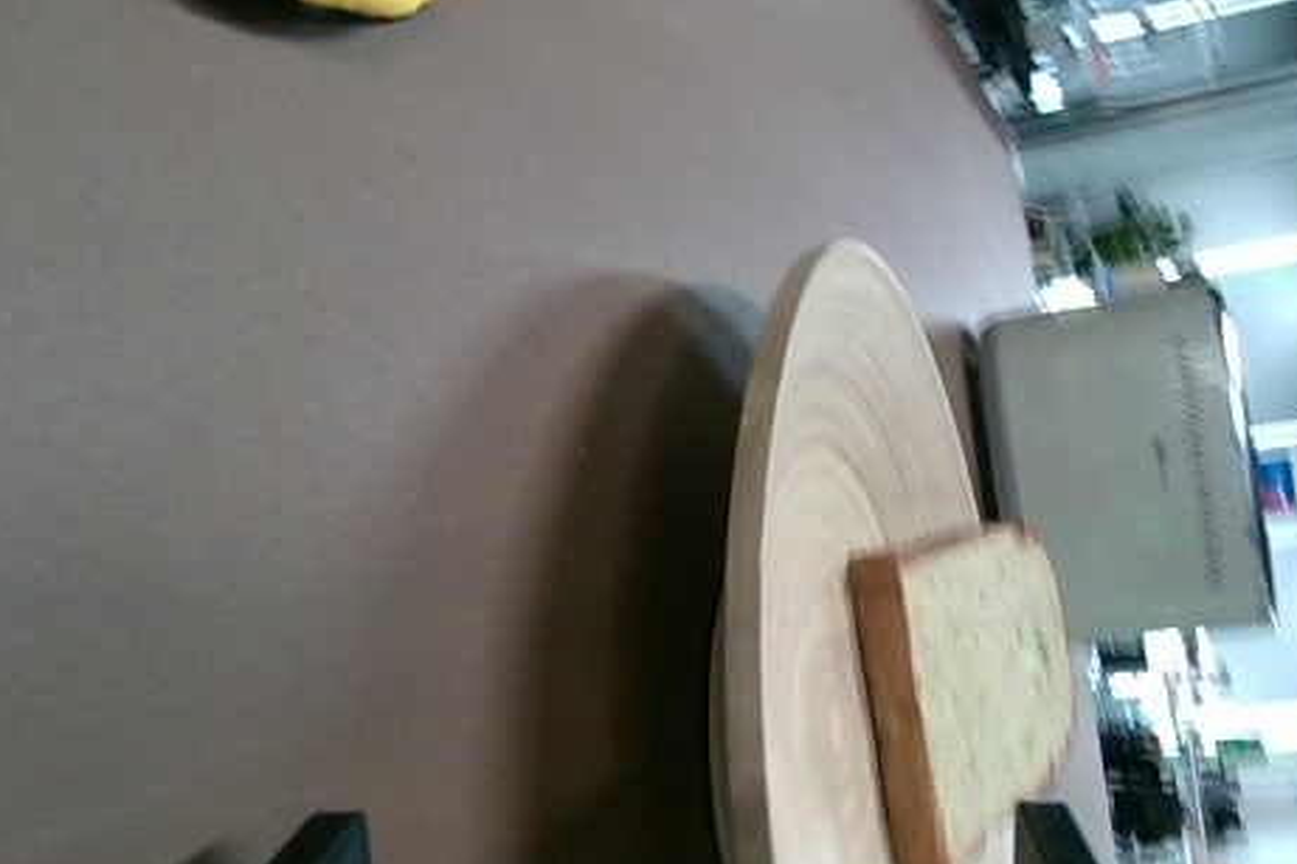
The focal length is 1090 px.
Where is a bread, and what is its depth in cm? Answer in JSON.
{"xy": [977, 685], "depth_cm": 39.5}
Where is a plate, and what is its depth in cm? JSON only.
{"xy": [797, 572], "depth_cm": 30.4}
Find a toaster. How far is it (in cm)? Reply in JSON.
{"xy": [1135, 460], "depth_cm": 74.1}
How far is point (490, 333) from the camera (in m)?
0.216
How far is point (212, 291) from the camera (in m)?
0.152
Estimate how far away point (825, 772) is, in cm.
30.9
